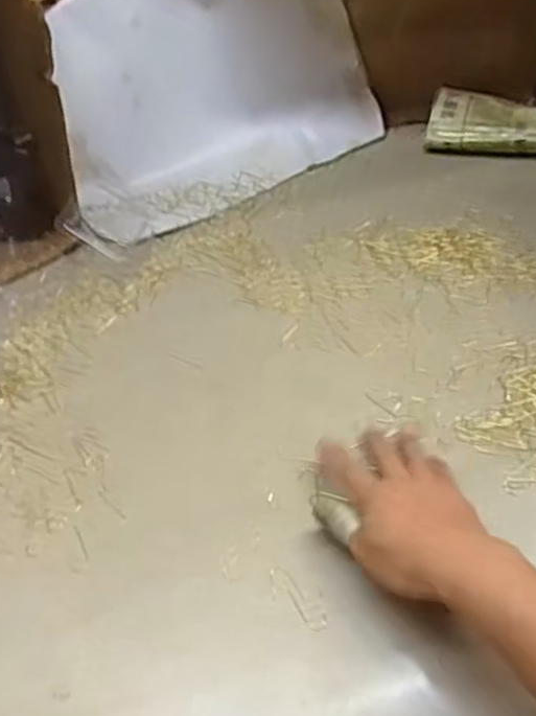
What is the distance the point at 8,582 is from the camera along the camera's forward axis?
503mm

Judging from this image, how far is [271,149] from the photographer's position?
2.952 ft

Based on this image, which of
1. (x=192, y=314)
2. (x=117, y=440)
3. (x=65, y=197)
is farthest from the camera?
(x=65, y=197)

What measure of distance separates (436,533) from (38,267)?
1.771 ft

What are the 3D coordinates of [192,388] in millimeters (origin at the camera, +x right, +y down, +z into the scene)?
(-64, 26, 612)

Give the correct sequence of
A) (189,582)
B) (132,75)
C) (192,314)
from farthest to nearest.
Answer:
(132,75) → (192,314) → (189,582)

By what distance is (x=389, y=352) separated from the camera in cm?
62.4

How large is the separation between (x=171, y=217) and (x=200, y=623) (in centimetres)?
49.2

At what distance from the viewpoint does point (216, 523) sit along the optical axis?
1.698 ft

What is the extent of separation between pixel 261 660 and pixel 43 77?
571 millimetres

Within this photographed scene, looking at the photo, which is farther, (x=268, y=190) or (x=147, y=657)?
(x=268, y=190)

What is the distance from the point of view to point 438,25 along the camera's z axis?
916 mm

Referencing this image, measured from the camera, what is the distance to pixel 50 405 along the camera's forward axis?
62.8 centimetres

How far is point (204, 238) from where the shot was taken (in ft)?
2.599

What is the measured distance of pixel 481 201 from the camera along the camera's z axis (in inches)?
30.87

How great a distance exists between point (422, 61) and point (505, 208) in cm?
29.5

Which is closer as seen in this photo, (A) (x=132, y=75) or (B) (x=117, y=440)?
(B) (x=117, y=440)

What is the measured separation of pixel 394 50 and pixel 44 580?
78.6 centimetres

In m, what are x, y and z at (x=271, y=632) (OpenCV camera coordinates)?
(0.002, 0.178, 0.451)

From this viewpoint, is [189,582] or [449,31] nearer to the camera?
[189,582]

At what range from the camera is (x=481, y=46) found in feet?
2.989

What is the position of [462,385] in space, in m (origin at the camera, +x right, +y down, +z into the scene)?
(0.162, 0.023, 0.589)

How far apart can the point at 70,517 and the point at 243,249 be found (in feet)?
1.170
